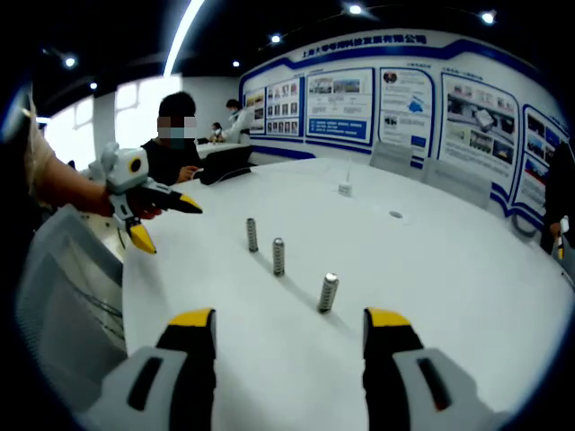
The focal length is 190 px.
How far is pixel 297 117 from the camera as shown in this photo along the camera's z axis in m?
2.83

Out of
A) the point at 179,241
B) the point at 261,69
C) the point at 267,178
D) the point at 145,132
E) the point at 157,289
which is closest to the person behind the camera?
the point at 157,289

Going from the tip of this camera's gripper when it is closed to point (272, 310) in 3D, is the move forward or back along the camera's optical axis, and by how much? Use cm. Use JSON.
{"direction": "forward", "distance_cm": 8.3}

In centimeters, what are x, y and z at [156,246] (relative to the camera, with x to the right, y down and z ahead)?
(-26.4, 4.9, 30.3)

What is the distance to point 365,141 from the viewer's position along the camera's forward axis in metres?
2.09

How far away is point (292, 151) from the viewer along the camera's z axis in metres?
3.22

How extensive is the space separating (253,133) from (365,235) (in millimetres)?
4372

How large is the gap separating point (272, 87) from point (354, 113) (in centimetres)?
198.7

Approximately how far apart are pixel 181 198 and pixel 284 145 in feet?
11.08

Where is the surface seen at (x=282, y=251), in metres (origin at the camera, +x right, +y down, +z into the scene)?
(-0.010, 0.039, 0.243)

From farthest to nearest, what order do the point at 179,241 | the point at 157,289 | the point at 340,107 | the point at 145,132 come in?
the point at 145,132 > the point at 340,107 > the point at 179,241 > the point at 157,289

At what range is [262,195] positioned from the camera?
0.55 m

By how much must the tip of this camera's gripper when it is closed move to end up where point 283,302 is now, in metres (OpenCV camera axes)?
(-0.013, 0.038, 0.094)

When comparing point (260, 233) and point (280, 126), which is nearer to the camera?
point (260, 233)

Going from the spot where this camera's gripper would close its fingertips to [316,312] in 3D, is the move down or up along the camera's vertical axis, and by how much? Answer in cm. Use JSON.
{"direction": "down", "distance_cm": 4.6}

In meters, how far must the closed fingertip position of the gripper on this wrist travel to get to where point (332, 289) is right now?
0.07

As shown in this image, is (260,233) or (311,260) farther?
(260,233)

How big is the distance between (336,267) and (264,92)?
4143 millimetres

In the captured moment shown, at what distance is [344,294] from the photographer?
0.23 metres

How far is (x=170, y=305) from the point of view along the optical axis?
0.19 metres

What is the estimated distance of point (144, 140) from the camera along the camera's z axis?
2690 mm

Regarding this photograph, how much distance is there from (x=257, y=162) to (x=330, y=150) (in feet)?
7.13

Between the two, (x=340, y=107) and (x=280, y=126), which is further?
(x=280, y=126)

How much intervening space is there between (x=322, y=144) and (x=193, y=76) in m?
3.40

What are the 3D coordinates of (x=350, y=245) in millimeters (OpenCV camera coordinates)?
(108, 43, 327)

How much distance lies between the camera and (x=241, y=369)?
137 mm

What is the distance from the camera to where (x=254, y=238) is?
0.30 m
